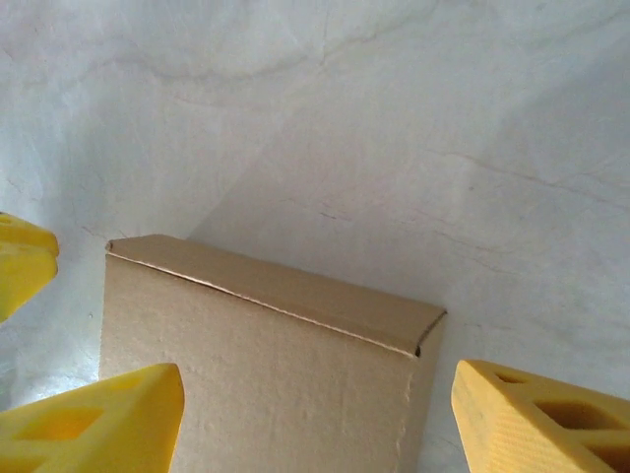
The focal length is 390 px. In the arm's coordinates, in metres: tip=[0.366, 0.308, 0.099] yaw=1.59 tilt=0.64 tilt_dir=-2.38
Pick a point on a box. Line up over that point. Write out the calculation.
Box: at (307, 369)
Where the gripper would land: (365, 346)
Error right in the picture: about -0.021 m
Error up in the picture: about -0.011 m
Picture right, in the arm's axes = (cos(yaw), sin(yaw)) = (cos(1.59), sin(1.59)) = (-0.019, 1.000)
Picture up, in the arm's axes = (-sin(yaw), cos(yaw)) = (-1.000, -0.019)
Move = error right * picture right + error up * picture up = -0.021 * (-0.019, 1.000) + (-0.011) * (-1.000, -0.019) = (0.011, -0.021) m
Target = tip + move = (0.366, 0.308) + (0.011, -0.021) = (0.377, 0.287) m
Distance to move = sqrt(0.011^2 + (-0.021)^2) = 0.024 m
Lined up already (within 0.02 m)? 0.024 >= 0.02, so no
